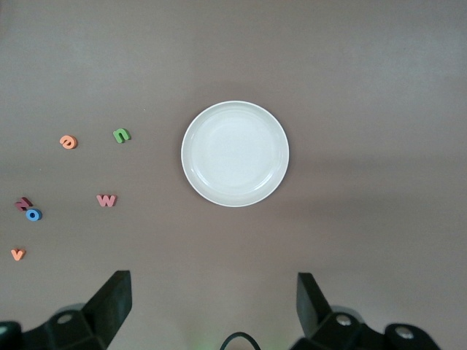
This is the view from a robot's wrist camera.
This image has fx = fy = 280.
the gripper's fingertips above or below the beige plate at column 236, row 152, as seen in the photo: Below.
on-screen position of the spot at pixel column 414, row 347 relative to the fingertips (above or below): Below.
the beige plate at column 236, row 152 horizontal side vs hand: Right.
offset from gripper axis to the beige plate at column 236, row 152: 0.6 in right; 2.4 in up.
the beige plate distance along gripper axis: 15.0 in.
